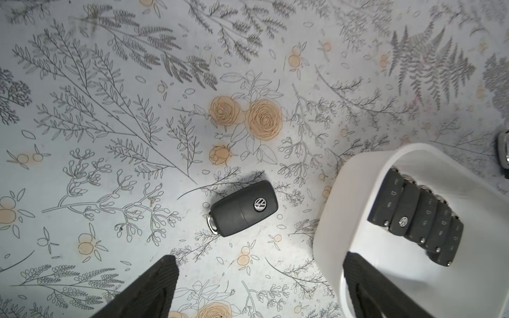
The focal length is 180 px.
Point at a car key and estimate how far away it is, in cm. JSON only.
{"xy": [250, 204], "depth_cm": 17.0}
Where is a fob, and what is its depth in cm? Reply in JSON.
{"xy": [409, 199], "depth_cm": 21.7}
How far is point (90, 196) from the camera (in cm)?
15.1
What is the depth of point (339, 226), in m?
0.164
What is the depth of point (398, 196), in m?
0.212
